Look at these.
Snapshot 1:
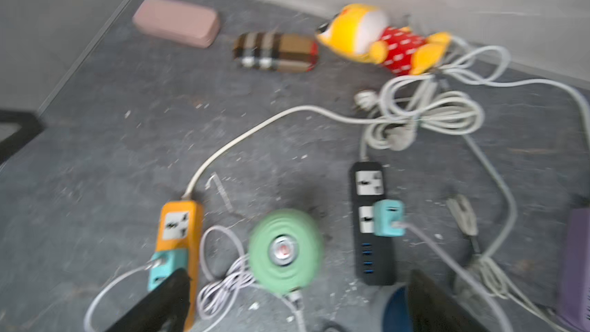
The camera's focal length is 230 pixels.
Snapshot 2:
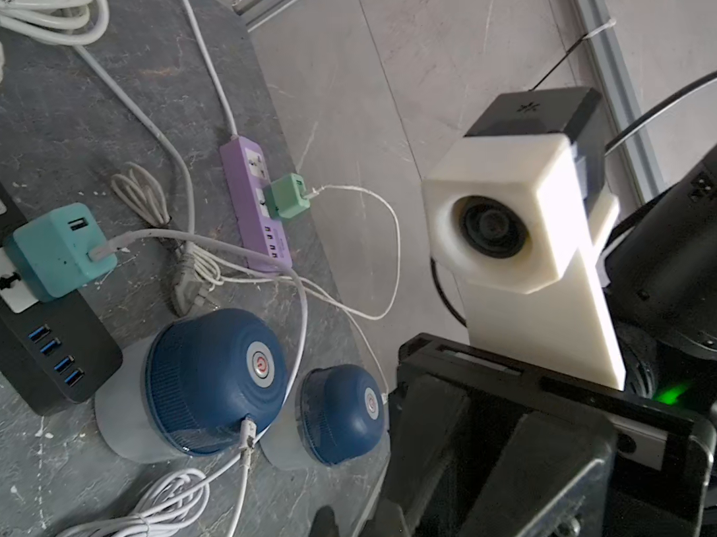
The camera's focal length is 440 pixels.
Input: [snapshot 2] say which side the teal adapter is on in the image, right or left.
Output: left
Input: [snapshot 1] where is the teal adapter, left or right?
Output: right
